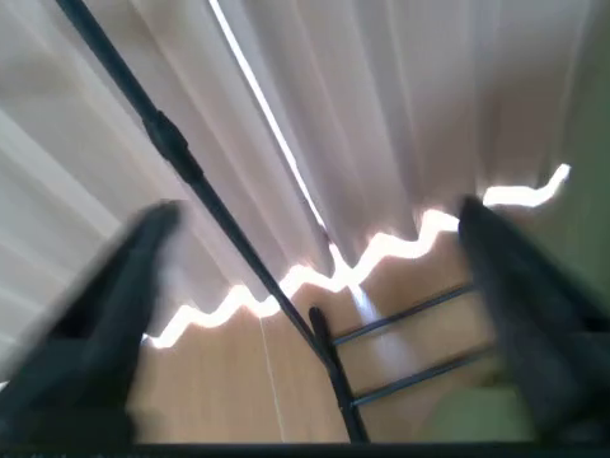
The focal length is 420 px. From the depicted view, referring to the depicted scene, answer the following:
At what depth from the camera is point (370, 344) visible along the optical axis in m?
1.081

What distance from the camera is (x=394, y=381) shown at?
101.4 cm

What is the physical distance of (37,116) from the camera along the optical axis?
0.617m

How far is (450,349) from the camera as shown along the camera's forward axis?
102.0cm

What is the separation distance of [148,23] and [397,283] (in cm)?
86.7

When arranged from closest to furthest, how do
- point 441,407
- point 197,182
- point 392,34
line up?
1. point 197,182
2. point 392,34
3. point 441,407

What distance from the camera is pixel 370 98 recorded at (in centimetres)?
73.9

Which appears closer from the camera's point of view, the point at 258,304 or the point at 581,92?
the point at 581,92

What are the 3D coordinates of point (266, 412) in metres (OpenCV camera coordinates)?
(-0.101, 0.471, 1.061)

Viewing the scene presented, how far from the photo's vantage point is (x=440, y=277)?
1123 millimetres

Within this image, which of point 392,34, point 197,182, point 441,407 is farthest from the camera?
point 441,407

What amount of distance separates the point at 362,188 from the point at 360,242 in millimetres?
195

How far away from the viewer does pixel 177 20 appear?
0.568 meters

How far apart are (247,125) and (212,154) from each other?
8.8cm

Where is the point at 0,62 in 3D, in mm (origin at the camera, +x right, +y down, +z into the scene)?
(-419, -229, 549)

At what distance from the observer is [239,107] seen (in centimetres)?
68.9

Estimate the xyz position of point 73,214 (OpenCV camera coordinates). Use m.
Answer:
(-0.445, -0.029, 0.775)

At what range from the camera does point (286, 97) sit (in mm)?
697

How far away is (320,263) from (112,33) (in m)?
0.700

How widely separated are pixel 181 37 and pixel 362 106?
0.328m

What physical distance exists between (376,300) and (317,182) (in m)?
0.438

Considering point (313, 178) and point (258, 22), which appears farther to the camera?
point (313, 178)
